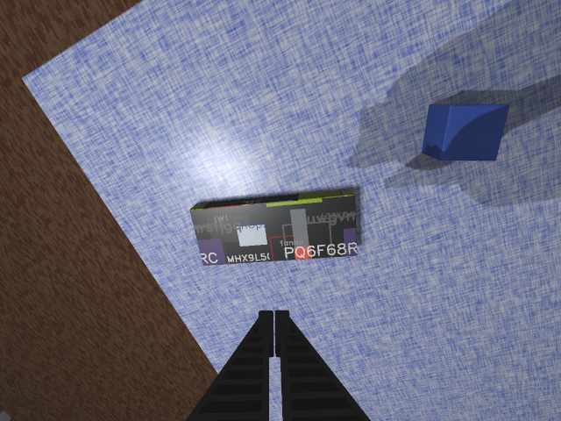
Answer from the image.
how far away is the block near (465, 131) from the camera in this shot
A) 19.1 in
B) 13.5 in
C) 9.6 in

C)

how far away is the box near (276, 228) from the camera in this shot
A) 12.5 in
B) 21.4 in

A)

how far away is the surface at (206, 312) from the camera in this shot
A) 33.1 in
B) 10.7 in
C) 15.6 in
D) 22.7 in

C)

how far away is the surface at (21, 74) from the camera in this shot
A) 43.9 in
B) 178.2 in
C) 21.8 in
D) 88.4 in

A)

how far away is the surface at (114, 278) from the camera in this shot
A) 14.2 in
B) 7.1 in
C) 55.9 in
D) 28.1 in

C)

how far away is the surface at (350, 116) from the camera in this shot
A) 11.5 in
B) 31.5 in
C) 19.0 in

A)

